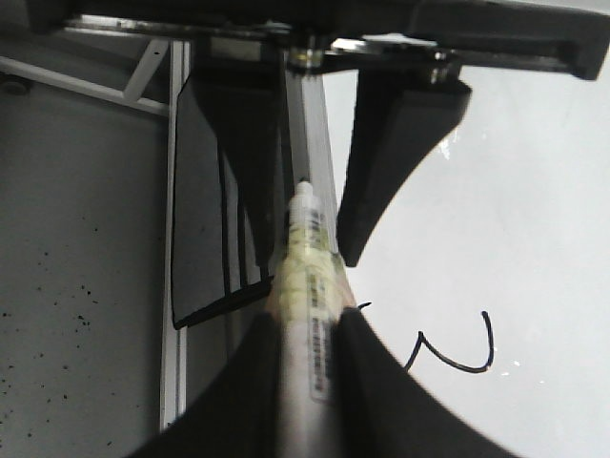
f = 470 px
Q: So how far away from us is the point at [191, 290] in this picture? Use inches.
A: 24.0 in.
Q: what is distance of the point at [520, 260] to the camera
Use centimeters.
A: 30.2 cm.
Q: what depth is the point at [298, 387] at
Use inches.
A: 3.6 in.
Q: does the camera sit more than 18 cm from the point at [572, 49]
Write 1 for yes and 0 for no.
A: 0
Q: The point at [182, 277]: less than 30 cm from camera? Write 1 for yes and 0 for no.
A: 0
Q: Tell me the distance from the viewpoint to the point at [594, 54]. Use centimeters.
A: 12.7 cm.
